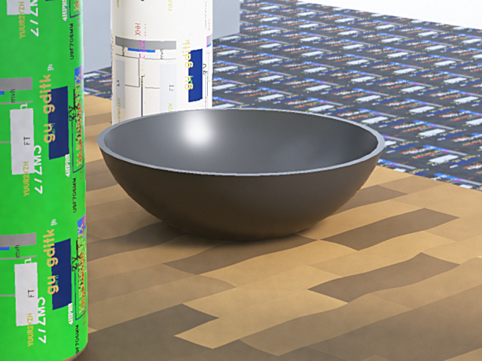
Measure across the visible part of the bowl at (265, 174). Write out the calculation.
Real size: about 11.0 cm
Edges: (112, 174), (370, 174)
Size in pixels = 370 - 112 = 258 px
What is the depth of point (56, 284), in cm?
52.0
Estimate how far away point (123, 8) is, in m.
0.808
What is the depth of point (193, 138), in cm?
74.7
